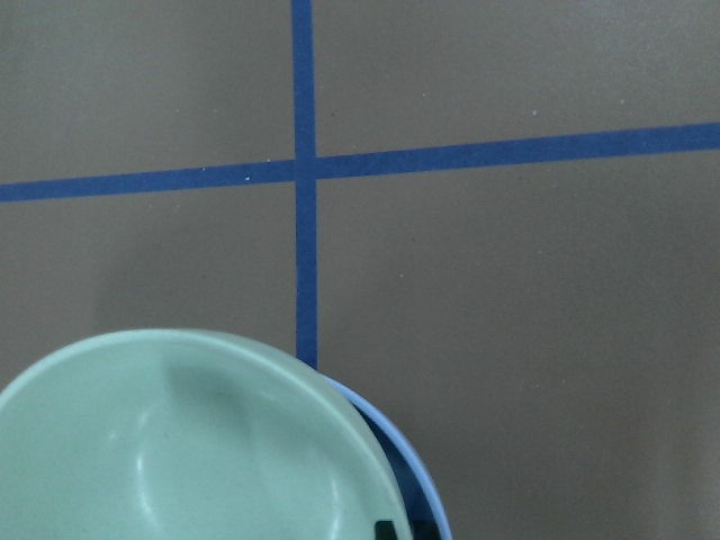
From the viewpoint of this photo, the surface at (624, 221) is 20 centimetres away.
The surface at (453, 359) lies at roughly 22 centimetres from the camera.
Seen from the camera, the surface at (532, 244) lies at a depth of 21 centimetres.
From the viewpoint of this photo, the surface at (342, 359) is 23 centimetres away.
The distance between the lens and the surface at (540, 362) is 21 centimetres.
